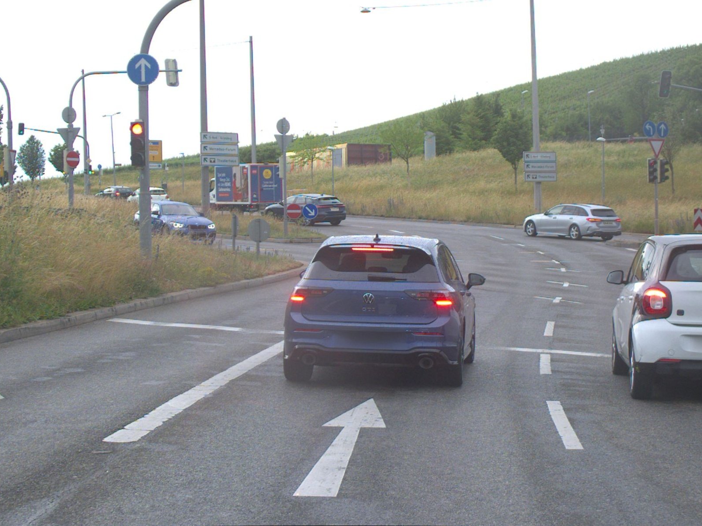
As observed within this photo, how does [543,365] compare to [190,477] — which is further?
[543,365]

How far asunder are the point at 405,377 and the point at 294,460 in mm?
5104

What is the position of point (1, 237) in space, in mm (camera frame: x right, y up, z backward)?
(-4680, 343, -20040)

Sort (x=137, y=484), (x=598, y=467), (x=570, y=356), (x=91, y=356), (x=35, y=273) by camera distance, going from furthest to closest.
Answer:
(x=35, y=273)
(x=570, y=356)
(x=91, y=356)
(x=598, y=467)
(x=137, y=484)

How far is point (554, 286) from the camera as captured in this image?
111 ft

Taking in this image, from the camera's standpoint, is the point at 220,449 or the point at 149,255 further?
the point at 149,255

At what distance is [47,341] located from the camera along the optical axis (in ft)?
60.8

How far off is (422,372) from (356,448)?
362cm

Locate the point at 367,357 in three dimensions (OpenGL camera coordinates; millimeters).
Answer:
(149, -882, -14043)

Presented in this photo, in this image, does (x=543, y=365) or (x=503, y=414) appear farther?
(x=543, y=365)

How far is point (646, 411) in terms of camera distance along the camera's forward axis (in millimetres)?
13136

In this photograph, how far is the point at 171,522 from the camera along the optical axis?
787 centimetres

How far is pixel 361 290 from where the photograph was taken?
14.1 meters

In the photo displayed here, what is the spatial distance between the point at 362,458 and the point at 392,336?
154 inches

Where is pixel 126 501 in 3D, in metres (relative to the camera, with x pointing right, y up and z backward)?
(-1.25, -1.32, -8.37)

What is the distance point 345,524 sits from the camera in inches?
308

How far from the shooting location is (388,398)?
44.9ft

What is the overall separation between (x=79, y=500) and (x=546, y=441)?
395 centimetres

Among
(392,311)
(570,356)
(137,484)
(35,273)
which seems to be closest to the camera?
(137,484)

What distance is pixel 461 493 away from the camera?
8895mm

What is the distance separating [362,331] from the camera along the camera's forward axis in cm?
1407

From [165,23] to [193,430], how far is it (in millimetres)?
17188

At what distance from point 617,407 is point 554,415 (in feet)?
2.18
